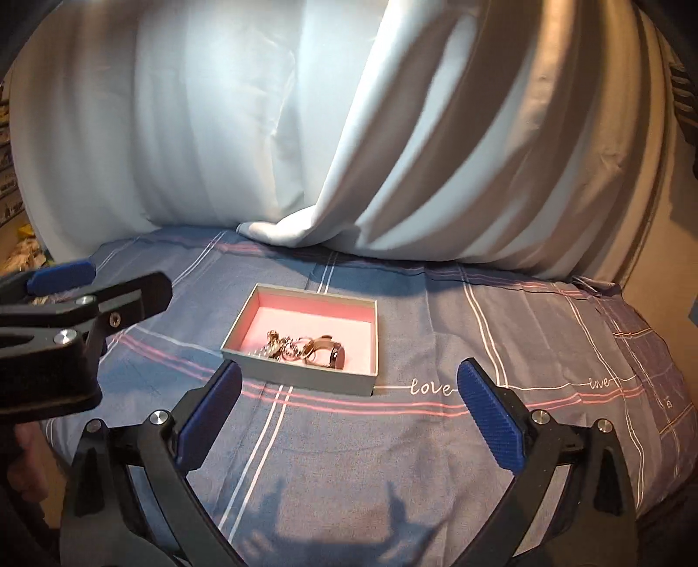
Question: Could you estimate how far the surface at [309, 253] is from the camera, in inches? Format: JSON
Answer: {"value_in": 23.8}

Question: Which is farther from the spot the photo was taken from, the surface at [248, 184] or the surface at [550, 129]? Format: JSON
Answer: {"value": "surface at [248, 184]"}

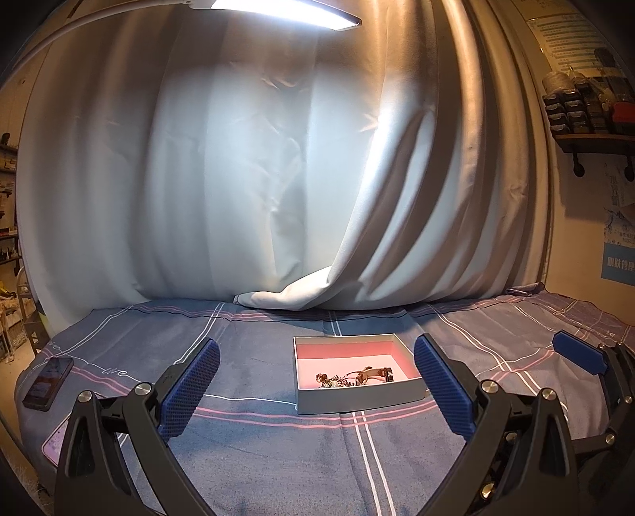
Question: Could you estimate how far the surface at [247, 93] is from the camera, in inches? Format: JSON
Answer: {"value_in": 16.5}

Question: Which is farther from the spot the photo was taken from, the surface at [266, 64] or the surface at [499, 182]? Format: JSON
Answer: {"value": "surface at [499, 182]"}

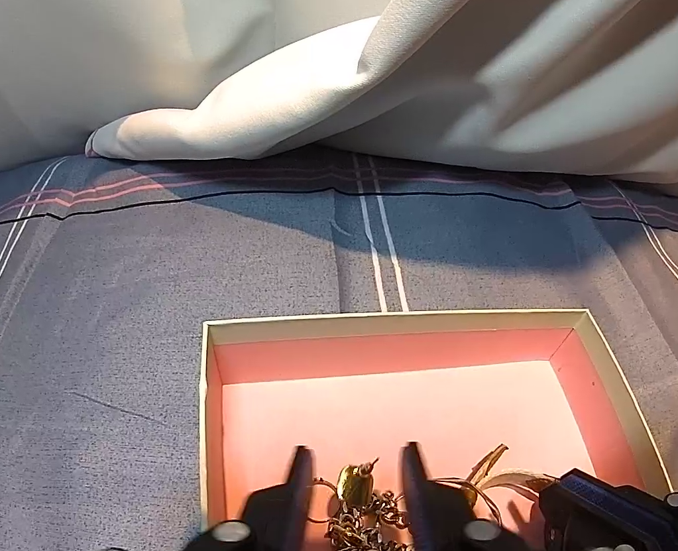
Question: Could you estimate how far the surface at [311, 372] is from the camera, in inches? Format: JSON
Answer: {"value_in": 7.7}

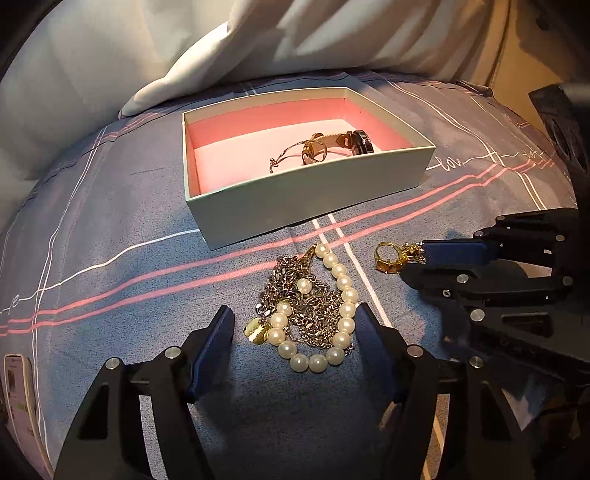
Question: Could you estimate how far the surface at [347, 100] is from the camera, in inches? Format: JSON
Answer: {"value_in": 9.3}

